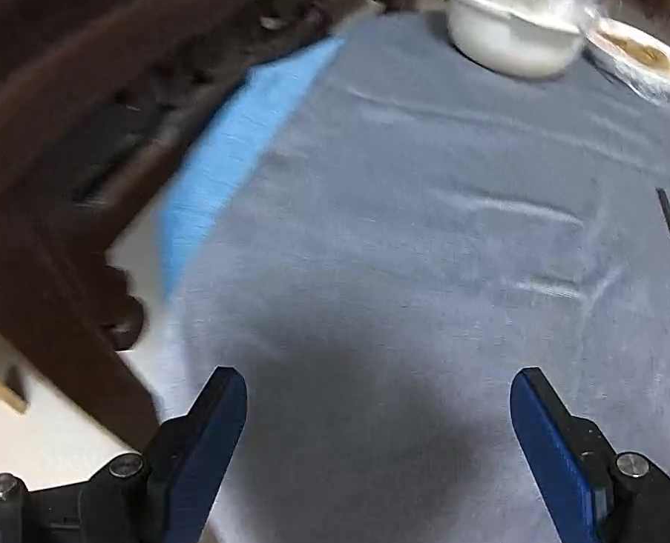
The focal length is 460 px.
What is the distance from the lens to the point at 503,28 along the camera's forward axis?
1.264ft

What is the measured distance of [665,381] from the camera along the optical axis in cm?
22.0

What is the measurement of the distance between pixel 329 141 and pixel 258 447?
23.4cm

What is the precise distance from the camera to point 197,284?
260mm

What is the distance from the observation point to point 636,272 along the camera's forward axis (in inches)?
10.70

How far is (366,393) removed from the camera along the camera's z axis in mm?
224

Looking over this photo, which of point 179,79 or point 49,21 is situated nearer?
point 49,21

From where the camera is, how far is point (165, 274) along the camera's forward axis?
275 mm

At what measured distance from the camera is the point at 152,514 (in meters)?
0.068

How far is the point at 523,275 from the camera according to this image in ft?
0.885

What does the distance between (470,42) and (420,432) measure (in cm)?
40.6

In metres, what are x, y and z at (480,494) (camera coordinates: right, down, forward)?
(0.067, 0.107, 0.191)

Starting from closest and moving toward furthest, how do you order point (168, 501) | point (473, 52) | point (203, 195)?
1. point (168, 501)
2. point (203, 195)
3. point (473, 52)

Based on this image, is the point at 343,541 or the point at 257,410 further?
the point at 257,410

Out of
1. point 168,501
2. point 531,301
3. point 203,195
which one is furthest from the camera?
point 203,195

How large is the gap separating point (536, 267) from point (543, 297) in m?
0.023

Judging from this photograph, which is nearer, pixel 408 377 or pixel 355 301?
pixel 408 377

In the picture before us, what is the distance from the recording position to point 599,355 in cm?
23.4

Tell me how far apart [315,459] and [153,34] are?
271mm

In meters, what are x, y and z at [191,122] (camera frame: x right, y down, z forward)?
(-0.117, -0.118, 0.340)

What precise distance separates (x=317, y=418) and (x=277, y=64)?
1.109ft

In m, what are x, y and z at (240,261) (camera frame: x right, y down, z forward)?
(-0.057, -0.006, 0.271)

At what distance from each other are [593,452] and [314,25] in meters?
0.518
